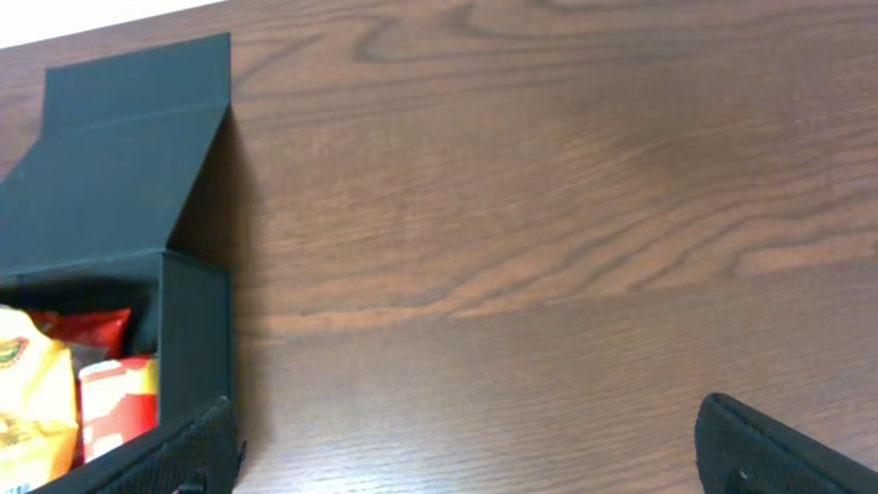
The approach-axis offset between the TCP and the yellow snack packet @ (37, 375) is 7.5in.
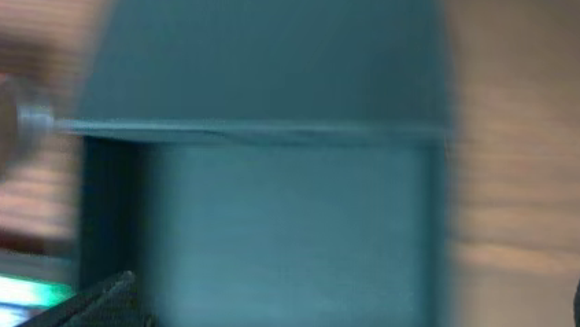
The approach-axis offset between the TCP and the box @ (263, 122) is 5.4in.
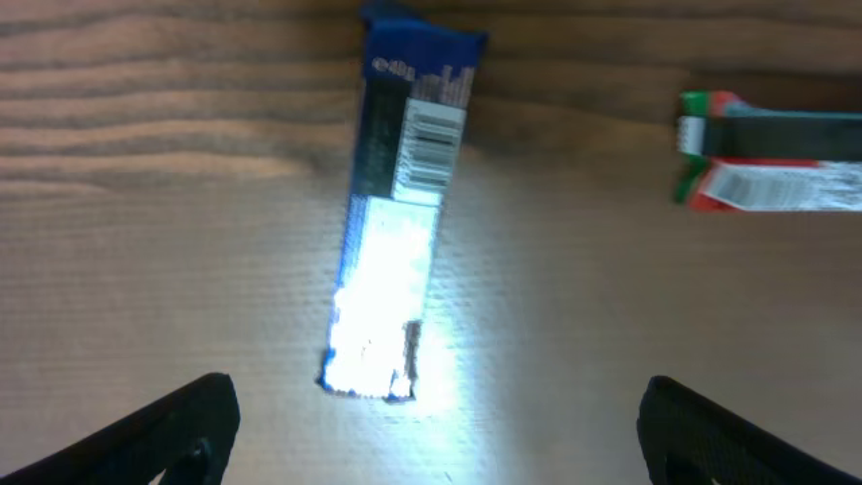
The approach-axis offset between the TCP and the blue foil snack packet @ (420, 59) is 2.6in.
